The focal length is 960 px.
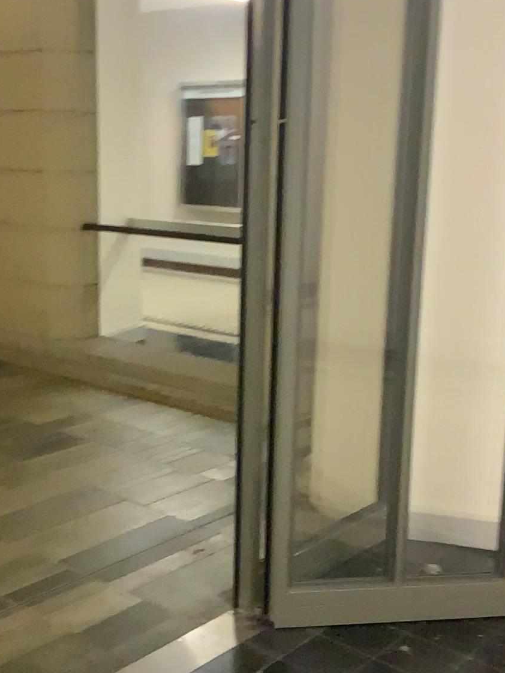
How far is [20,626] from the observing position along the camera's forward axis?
9.66 feet

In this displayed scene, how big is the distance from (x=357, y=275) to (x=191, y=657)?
5.27ft

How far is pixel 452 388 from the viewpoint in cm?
364

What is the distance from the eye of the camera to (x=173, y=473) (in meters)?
4.37

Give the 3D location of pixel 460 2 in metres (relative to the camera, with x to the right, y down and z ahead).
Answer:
(0.72, -1.15, 3.35)

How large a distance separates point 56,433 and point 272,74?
2.74 m

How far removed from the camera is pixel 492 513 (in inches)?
144

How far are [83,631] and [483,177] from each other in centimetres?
207

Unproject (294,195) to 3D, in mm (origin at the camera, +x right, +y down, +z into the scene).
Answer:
(120, -404, 2750)

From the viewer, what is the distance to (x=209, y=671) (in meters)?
2.74

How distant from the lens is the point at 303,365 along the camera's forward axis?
2.86 meters

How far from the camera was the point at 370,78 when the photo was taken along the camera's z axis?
3616mm

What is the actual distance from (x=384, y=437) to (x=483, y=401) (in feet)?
1.28

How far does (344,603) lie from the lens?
3.03 m

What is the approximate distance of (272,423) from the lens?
2878 millimetres

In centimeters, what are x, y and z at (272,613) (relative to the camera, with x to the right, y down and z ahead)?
(6, 86, 296)
